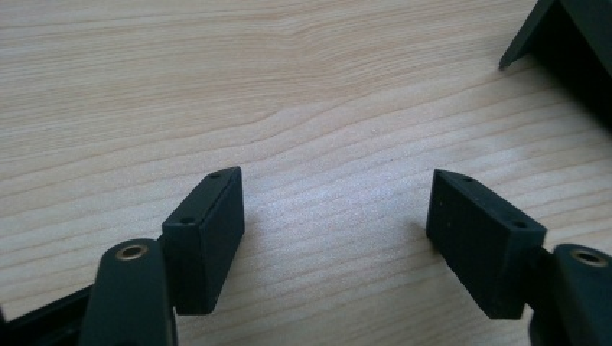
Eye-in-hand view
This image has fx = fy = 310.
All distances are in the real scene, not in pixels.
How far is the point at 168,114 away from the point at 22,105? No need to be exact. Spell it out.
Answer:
sixty-five millimetres
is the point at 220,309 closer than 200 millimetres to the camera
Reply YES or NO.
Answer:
YES
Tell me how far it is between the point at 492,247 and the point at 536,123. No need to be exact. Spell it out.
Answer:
one hundred three millimetres
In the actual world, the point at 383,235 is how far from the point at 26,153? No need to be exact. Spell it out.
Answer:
one hundred forty-five millimetres
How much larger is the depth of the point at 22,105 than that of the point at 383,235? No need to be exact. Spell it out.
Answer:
twenty-four millimetres
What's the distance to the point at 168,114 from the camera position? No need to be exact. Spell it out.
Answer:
one hundred thirty-six millimetres
